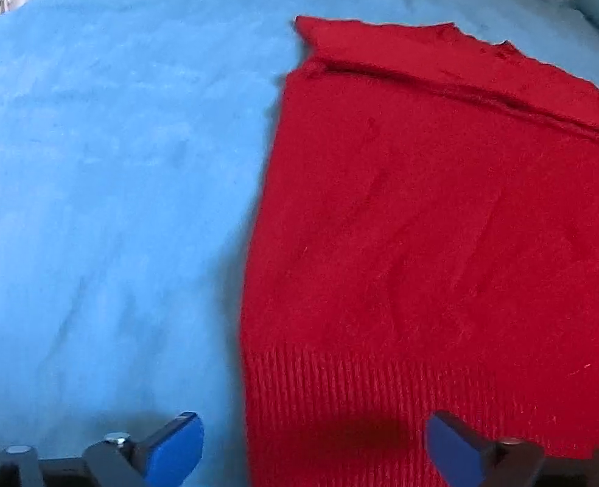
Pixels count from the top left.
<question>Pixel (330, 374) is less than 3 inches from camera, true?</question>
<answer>no</answer>
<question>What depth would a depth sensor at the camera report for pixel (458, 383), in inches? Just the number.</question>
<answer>6.8</answer>
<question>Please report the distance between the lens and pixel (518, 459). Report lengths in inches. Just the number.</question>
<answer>3.2</answer>
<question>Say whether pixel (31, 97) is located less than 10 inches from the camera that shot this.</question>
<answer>no</answer>
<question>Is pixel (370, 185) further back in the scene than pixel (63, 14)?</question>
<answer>no</answer>
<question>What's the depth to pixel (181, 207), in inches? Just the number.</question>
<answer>9.2</answer>
